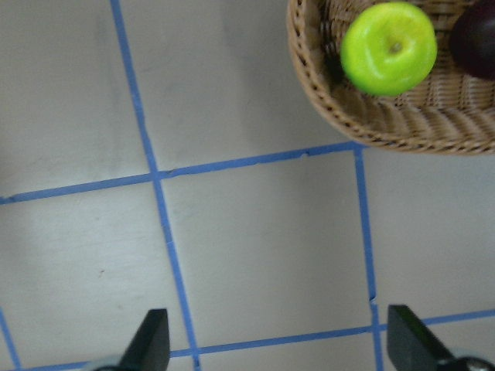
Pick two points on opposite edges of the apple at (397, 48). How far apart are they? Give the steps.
Physical size: about 8.2 cm
Edges: (340, 48), (436, 48)
Size in the image = 436 - 340 = 96 px
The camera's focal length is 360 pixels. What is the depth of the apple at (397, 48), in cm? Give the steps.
Distance from the camera = focal length * physical size / size in the image = 360 * 8.2 / 96 = 30.7 cm
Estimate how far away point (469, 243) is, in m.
0.431
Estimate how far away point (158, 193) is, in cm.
42.7
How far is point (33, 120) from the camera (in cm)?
41.2
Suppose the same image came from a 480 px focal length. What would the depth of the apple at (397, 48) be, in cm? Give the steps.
Distance from the camera = focal length * physical size / size in the image = 480 * 8.2 / 96 = 41.0 cm
